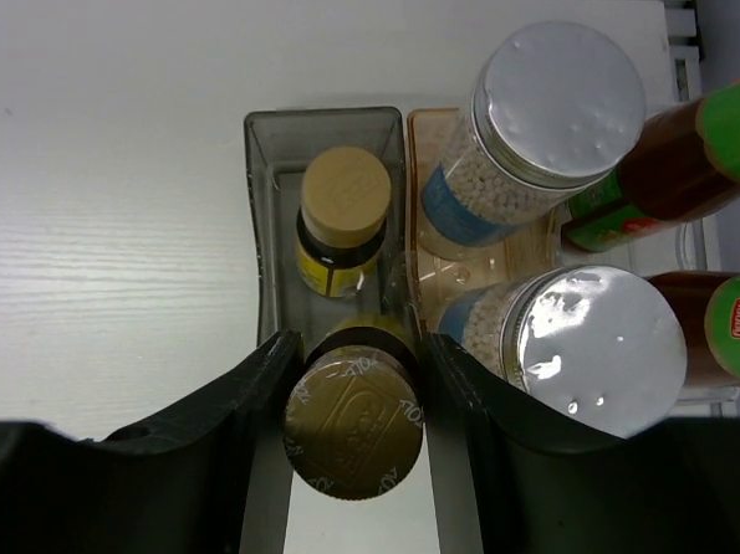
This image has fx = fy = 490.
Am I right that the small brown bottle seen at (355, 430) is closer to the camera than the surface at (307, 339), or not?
Yes

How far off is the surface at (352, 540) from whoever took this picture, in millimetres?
283 mm

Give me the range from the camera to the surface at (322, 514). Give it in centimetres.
9.3 cm

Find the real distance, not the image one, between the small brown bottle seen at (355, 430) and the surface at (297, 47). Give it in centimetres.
28.9 cm

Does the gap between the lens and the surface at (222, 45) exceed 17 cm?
Yes

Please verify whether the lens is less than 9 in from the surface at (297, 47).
No

